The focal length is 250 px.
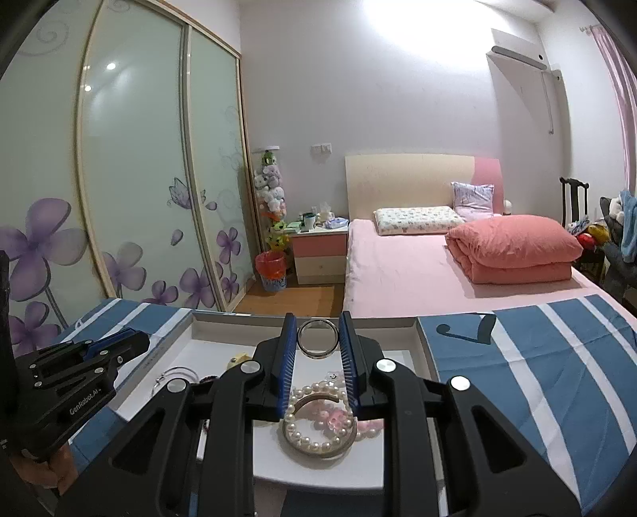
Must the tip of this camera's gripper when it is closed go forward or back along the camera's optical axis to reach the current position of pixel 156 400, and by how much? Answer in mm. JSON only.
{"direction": "back", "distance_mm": 76}

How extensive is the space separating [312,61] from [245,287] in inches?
85.03

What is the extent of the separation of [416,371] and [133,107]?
1.48 m

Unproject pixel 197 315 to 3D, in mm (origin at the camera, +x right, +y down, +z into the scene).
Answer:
(-186, 90, 341)

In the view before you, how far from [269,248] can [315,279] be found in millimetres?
536

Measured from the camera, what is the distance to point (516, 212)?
1846 mm

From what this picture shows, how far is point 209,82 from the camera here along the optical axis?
1.38m

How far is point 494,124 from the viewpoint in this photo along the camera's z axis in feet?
5.31

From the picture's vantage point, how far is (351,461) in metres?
0.15

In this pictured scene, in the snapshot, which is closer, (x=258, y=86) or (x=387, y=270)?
(x=387, y=270)

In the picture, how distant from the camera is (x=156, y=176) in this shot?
1071 millimetres

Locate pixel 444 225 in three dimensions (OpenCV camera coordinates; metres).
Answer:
(0.890, -0.229, 1.566)

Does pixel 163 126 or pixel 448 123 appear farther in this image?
pixel 448 123

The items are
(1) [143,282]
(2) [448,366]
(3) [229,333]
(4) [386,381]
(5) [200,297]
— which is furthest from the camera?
(5) [200,297]

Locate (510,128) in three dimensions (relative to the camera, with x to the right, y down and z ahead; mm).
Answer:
(1882, -1271, 1584)

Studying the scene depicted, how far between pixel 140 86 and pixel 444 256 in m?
1.95

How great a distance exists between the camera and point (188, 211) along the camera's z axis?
1361mm

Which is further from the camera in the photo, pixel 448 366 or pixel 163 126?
pixel 163 126

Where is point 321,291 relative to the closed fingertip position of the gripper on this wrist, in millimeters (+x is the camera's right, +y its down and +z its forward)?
(27, 231, 1844)

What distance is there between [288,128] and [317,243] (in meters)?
1.08

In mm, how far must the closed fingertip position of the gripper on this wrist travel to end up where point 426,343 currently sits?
171

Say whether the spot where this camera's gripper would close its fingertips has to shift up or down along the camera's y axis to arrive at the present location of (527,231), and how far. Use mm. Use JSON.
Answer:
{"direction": "up", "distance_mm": 162}

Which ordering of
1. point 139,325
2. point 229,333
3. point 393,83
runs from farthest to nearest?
point 393,83, point 139,325, point 229,333

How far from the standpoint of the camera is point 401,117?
179.6 cm

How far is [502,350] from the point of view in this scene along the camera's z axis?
233 mm

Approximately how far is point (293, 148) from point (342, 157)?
0.45 m

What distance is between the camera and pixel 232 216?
1.89 m
